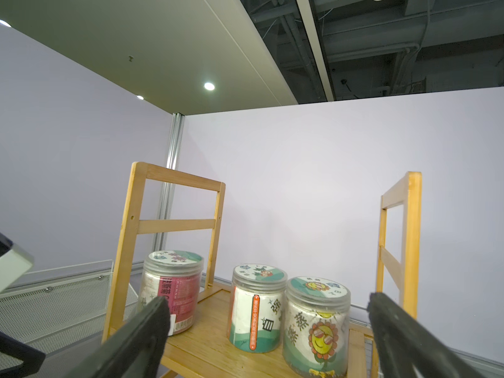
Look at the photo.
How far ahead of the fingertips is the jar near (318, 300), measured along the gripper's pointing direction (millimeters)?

105 mm.

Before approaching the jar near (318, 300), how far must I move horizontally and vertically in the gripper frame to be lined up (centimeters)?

It's 5.9 cm right and 13.7 cm down.

